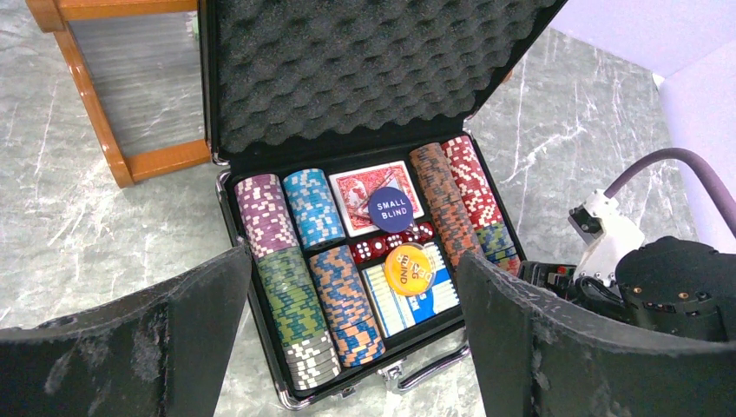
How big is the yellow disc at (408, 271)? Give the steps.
True size ≈ 4.9 cm
Opposite edges: (394, 250), (423, 292)
Size in pixels = √((423 - 394)² + (292 - 250)²) = 51 px
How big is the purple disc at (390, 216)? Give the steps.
True size ≈ 4.7 cm
Opposite edges: (390, 187), (390, 232)
Size in pixels = 232 - 187 = 45 px
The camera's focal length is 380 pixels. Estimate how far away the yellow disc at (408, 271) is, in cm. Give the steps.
Depth = focal length · true size / size in pixels = 380 · 4.9 / 51 = 36.5 cm
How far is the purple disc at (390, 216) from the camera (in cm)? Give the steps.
Depth = focal length · true size / size in pixels = 380 · 4.7 / 45 = 39.7 cm
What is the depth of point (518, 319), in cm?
8.8
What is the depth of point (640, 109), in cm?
69.3
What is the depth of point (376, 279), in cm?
35.3
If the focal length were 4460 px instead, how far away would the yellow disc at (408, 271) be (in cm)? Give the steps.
Depth = focal length · true size / size in pixels = 4460 · 4.9 / 51 = 428.5 cm
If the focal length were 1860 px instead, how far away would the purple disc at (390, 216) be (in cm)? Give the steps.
Depth = focal length · true size / size in pixels = 1860 · 4.7 / 45 = 194.3 cm
